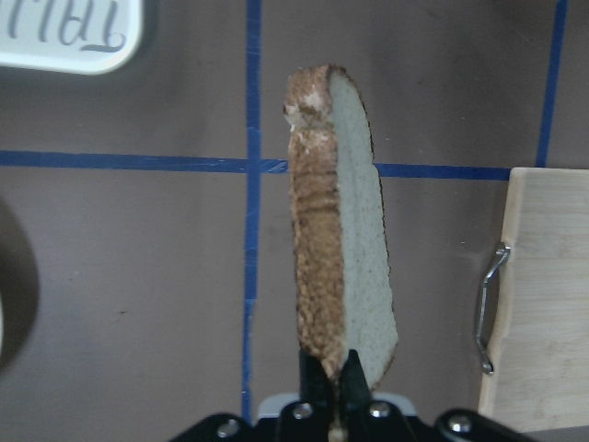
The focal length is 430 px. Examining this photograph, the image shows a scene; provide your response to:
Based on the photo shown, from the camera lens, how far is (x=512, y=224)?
1.129 feet

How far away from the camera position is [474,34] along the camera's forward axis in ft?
1.05

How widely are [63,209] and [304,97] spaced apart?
0.756ft

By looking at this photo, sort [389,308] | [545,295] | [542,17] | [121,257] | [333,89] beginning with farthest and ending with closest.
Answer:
[545,295]
[542,17]
[121,257]
[389,308]
[333,89]

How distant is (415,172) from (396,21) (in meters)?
0.11

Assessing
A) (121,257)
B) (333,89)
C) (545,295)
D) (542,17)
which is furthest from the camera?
(545,295)

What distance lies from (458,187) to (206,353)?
237mm

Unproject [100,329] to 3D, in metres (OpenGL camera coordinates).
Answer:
(-0.142, -0.079, -0.311)

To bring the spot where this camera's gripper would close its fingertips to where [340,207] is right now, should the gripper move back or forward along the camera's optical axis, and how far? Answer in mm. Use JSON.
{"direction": "back", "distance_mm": 30}

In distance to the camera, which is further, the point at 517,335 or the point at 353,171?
the point at 517,335

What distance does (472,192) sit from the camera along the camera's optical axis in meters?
0.35

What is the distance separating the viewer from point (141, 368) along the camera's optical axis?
12.69 inches

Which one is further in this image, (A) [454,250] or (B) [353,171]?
(A) [454,250]

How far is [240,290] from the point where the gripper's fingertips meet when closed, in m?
0.17

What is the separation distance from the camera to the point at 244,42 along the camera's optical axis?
29.1 cm

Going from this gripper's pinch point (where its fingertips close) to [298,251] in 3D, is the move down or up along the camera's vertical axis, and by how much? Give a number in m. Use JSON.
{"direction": "up", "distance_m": 0.048}

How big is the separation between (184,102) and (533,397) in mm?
381

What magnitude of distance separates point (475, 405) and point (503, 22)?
324mm

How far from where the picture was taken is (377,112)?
1.044 feet

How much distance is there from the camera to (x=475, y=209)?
34.9cm

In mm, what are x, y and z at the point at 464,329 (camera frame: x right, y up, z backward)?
(145, -93, -369)

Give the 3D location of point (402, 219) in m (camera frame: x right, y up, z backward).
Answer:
(0.084, 0.001, -0.339)

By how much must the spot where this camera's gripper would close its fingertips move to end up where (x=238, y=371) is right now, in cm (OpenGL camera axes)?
(-5.7, -6.1, -17.8)

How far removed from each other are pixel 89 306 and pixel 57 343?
0.119ft

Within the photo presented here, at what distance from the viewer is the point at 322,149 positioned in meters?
0.13

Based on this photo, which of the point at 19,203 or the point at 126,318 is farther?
the point at 126,318

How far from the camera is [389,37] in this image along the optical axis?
30.9 centimetres
